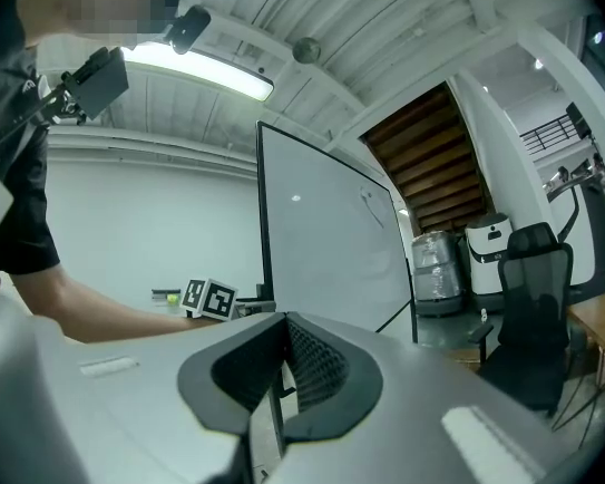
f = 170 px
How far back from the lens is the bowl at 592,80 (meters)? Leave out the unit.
No bowl visible.
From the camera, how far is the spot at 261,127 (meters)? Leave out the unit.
0.52
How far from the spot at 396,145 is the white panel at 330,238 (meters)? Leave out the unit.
1.98
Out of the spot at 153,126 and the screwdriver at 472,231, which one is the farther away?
Not in frame.
